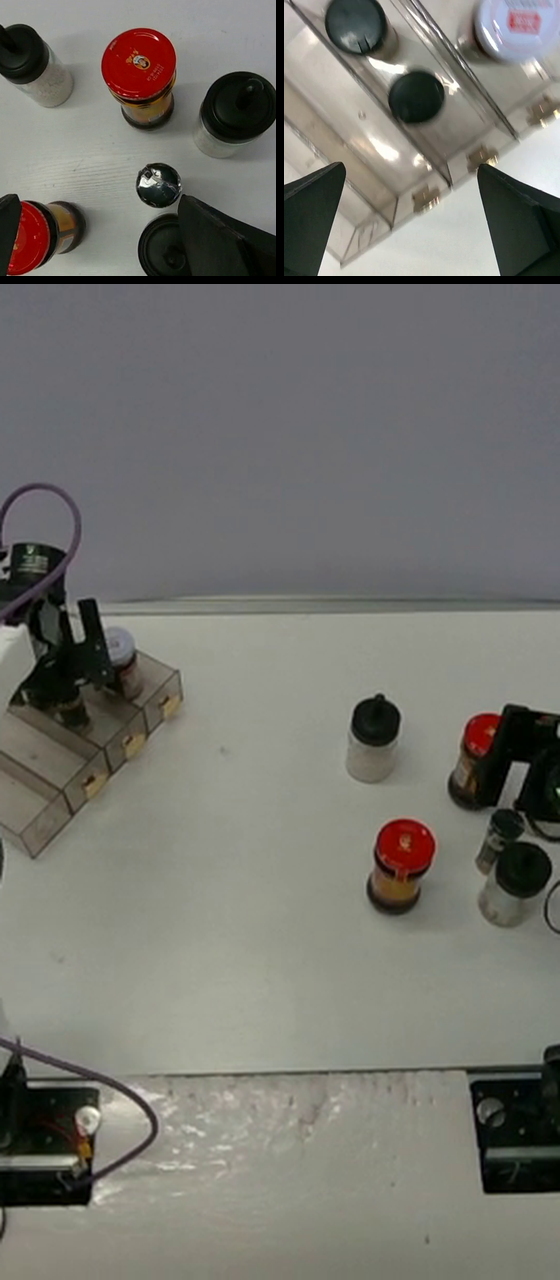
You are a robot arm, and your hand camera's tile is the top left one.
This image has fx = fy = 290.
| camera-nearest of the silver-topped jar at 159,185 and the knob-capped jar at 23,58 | the silver-topped jar |
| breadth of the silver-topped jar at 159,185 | 4 centimeters |
